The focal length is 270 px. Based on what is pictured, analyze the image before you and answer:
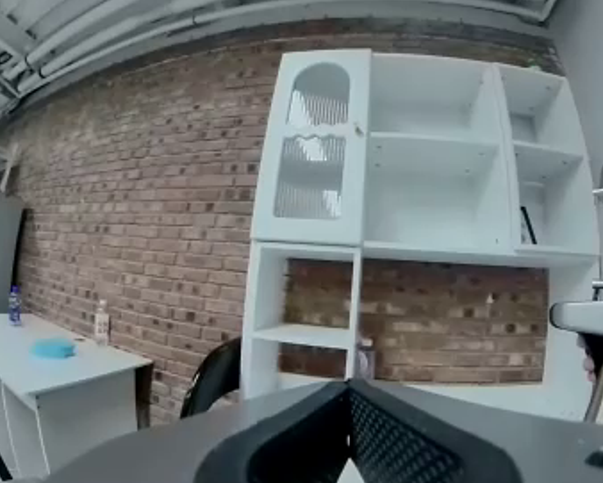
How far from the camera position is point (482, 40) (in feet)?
3.21

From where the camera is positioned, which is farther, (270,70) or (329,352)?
(270,70)

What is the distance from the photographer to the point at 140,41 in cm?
148.5

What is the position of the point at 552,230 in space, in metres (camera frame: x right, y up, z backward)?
(0.848, 0.038, -0.689)

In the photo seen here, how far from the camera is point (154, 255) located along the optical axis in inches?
46.35

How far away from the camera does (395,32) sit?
1.09 m

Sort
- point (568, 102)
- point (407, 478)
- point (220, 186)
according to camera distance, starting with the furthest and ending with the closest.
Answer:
1. point (220, 186)
2. point (568, 102)
3. point (407, 478)

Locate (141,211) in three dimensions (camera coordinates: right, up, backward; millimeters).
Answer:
(-781, 146, -1241)

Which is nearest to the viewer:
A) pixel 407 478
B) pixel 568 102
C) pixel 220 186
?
pixel 407 478

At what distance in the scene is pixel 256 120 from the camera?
1166 millimetres

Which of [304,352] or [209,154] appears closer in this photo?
[304,352]

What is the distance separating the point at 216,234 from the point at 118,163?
0.82 m

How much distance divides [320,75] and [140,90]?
1312 millimetres

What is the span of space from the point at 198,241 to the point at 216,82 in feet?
2.74

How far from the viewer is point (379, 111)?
3.142 ft

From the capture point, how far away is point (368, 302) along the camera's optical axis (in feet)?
3.03

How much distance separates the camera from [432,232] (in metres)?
0.84

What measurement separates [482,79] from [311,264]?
0.90 meters

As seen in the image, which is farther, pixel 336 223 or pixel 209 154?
pixel 209 154

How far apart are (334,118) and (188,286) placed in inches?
34.26

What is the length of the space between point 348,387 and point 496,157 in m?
0.82

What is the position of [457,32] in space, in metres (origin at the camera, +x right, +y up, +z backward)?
(0.755, 1.070, -1.017)

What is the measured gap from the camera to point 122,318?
117.4cm
